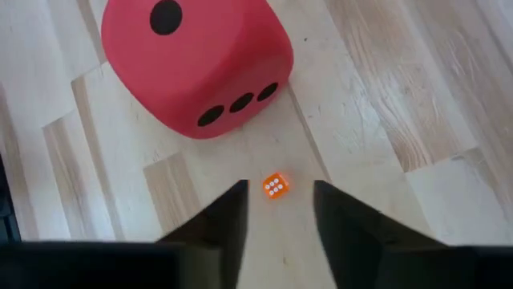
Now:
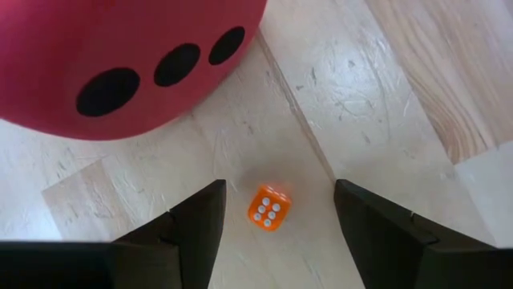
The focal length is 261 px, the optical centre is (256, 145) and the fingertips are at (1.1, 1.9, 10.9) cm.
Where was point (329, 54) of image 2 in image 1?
[330, 97]
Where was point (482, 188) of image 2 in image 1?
[422, 189]
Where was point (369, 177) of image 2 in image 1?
[349, 174]
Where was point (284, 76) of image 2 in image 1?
[301, 109]
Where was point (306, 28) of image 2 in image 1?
[317, 80]
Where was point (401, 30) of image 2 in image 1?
[376, 85]
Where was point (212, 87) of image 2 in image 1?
[256, 112]
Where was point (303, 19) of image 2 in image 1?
[315, 75]
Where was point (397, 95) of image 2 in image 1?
[371, 126]
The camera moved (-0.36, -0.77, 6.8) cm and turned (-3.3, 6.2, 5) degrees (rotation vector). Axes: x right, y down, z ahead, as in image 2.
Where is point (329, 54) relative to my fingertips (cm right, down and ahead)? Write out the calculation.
In image 1: (330, 97)
Lens distortion: small
Without the rotation = (330, 97) rotated by (3.3, -6.2, -5) degrees = (296, 78)
Disparity in x = 296 - 329 = -33 px
Pixels from centre = 296 - 256 = 40 px
Depth = (focal length * move right - pixels from centre * move ahead) / disparity = (261 * (-0.36) - 40 * 6.8) / (-33) = (-93.96 - 272) / (-33) = -365.96 / (-33) = 11.1 cm
Right of the camera = (x - centre x) * depth / focal length = (329 - 256) * 11.1 / 261 = 3.1 cm
Down from the camera = (y - centre y) * depth / focal length = (54 - 145) * 11.1 / 261 = -3.9 cm
Offset = (right, down, depth) - fingertips = (3.1, -3.9, 11.1) - (1.1, 1.9, 10.9) = (2.0, -5.8, 0.2) cm
Is that point where the fingertips would close? no
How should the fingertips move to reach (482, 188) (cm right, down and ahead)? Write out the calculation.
In image 1: (422, 189)
Lens distortion: small
Without the rotation = (422, 189) rotated by (3.3, -6.2, -5) degrees = (386, 159)
Disparity in x = 386 - 482 = -96 px
Pixels from centre = 386 - 256 = 130 px
Depth = (focal length * move right - pixels from centre * move ahead) / disparity = (261 * (-0.36) - 130 * 6.8) / (-96) = (-93.96 - 884) / (-96) = -977.96 / (-96) = 10.2 cm
Right of the camera ~ 9.0 cm
Down from the camera ~ 1.7 cm
Offset = (right, down, depth) - fingertips = (9.0, 1.7, 10.2) - (1.1, 1.9, 10.9) = (7.9, -0.2, -0.7) cm
Is that point where the fingertips would close? no
